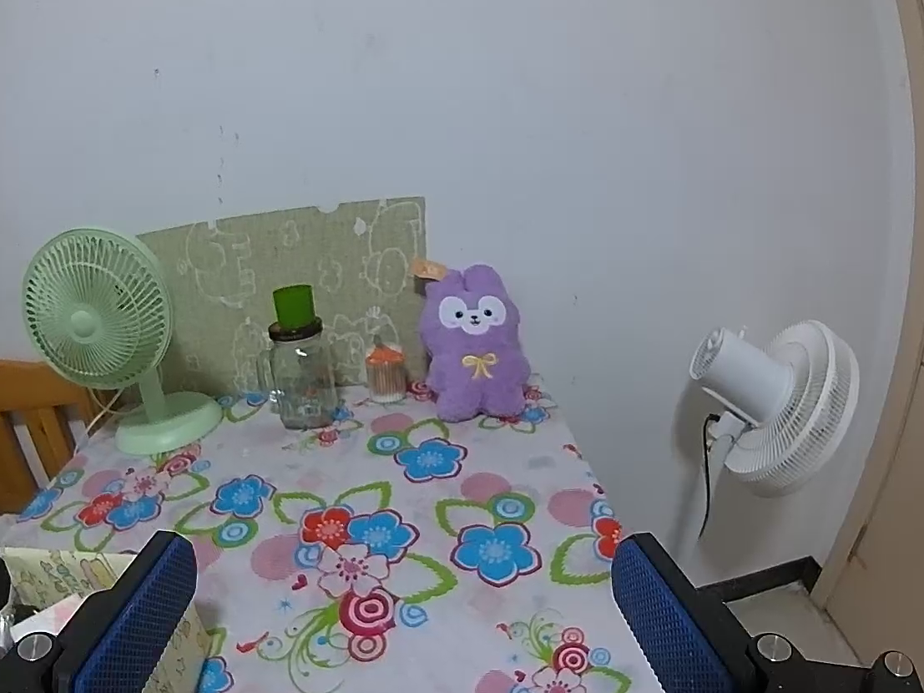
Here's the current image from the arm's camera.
If the green desk fan located at (x=93, y=288) were picked up and set down at the purple plush toy, it would have traveled across the image to the right.
Looking at the image, the green desk fan located at (x=93, y=288) is positioned relative to the white fan located at (x=789, y=397) in this vertical direction: up.
With respect to the white fan located at (x=789, y=397), the green desk fan located at (x=93, y=288) is positioned to the left in the frame.
